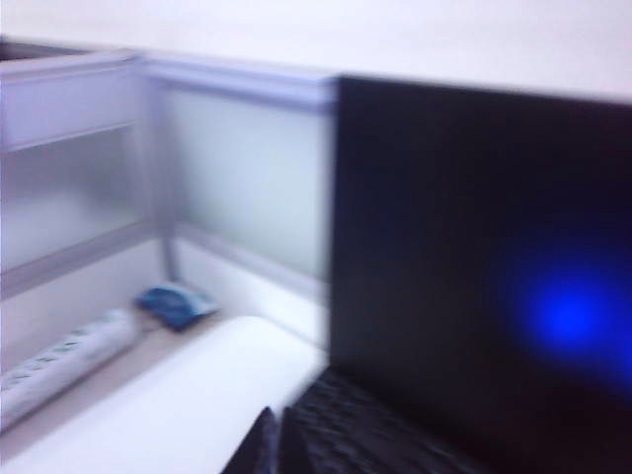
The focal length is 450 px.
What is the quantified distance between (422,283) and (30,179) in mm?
589

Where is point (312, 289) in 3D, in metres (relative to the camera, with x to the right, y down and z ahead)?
(-0.013, 0.077, 0.638)

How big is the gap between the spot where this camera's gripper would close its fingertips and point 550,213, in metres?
0.267

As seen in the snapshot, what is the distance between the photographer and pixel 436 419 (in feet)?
1.485

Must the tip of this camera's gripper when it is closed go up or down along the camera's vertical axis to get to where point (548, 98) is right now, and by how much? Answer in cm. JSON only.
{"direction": "up", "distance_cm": 12.2}

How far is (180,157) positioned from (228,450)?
18.26 inches

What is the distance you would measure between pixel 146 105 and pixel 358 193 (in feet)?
1.568

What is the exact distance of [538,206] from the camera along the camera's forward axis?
30.5 cm

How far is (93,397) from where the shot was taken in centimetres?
66.4

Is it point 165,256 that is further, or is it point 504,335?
point 165,256

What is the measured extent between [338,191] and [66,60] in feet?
1.552

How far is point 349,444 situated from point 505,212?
312 mm

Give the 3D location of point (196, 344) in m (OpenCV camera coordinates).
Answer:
(-0.190, 0.164, 0.681)

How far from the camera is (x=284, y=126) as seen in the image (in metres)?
0.571

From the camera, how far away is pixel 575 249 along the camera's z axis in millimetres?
301

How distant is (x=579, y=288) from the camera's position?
31.0 centimetres

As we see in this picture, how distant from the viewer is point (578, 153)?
0.279 meters

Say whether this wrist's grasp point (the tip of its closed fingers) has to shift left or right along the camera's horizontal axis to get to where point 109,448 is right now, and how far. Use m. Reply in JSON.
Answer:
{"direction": "left", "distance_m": 0.238}

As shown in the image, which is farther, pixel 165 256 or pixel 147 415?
pixel 165 256

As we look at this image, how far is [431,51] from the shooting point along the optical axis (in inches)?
17.53

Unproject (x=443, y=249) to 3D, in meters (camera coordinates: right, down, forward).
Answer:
(0.100, 0.011, 0.366)

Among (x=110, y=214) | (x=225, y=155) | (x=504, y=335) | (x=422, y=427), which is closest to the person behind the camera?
(x=504, y=335)

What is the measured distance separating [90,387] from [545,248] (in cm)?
66.0

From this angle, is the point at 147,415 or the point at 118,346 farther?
the point at 118,346

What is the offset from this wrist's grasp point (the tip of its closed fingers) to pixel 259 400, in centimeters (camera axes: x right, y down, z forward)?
(-7.2, 17.7, 49.0)

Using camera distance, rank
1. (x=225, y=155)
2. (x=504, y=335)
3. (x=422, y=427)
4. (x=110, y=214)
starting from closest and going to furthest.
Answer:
(x=504, y=335) → (x=422, y=427) → (x=225, y=155) → (x=110, y=214)

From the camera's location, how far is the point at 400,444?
47.6cm
